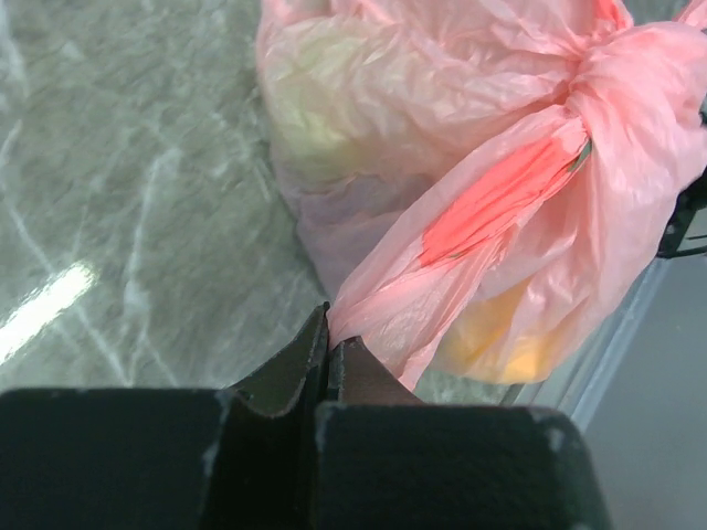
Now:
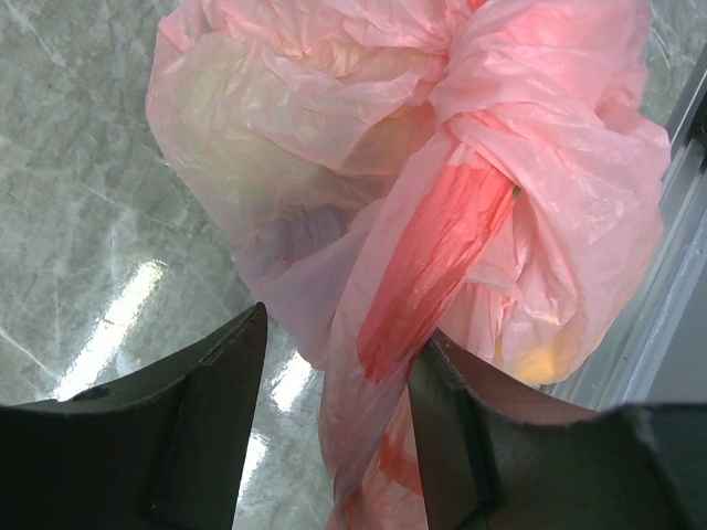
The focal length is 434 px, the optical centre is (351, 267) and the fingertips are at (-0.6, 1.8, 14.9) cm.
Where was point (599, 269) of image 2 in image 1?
[625, 242]
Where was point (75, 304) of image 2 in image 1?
[101, 221]
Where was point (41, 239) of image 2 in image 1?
[87, 152]
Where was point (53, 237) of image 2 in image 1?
[98, 154]
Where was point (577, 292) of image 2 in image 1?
[600, 264]
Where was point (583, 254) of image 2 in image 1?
[619, 219]
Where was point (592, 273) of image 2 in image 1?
[619, 243]
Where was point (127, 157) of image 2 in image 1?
[186, 103]
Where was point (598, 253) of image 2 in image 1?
[629, 224]
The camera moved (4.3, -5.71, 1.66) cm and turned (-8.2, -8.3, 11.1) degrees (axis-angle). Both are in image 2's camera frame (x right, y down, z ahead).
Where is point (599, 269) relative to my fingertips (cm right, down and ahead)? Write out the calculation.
Same point in image 1: (625, 242)
Lens distortion: small
Corrected for the turn = (625, 242) rotated by (8.2, 8.3, -11.1) degrees = (714, 105)
Shift in y = 105 - 269 = -164 px
Pixels from centre = 105 - 267 = -162 px
Depth = (focal length * move down - pixels from centre * move ahead) / shift = (434 * (-5.71) - (-162) * 1.66) / (-164) = (-2478.14 - (-268.92)) / (-164) = -2209.22 / (-164) = 13.5 cm
Right of the camera = (x - centre x) * depth / focal length = (599 - 351) * 13.5 / 434 = 7.7 cm
Down from the camera = (y - centre y) * depth / focal length = (269 - 267) * 13.5 / 434 = 0.1 cm
From the fingertips = (right, down, depth) - fingertips = (7.7, 0.1, 13.5) - (-0.6, 1.8, 14.9) = (8.3, -1.7, -1.4) cm
Is that point where the fingertips would close? no
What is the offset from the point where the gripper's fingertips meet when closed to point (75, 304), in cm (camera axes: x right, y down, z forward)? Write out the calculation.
Same point in image 1: (101, 221)
Lens distortion: small
Corrected for the turn = (101, 221) rotated by (8.2, 8.3, -11.1) degrees = (165, 204)
Shift in y = 204 - 304 = -100 px
Pixels from centre = 204 - 267 = -63 px
Depth = (focal length * move down - pixels from centre * move ahead) / shift = (434 * (-5.71) - (-63) * 1.66) / (-100) = (-2478.14 - (-104.58)) / (-100) = -2373.56 / (-100) = 23.7 cm
Right of the camera ≈ -15.3 cm
Down from the camera ≈ 2.0 cm
From the fingertips = (right, down, depth) - fingertips = (-15.3, 2.0, 23.7) - (-0.6, 1.8, 14.9) = (-14.7, 0.2, 8.8) cm
Is that point where the fingertips would close? no
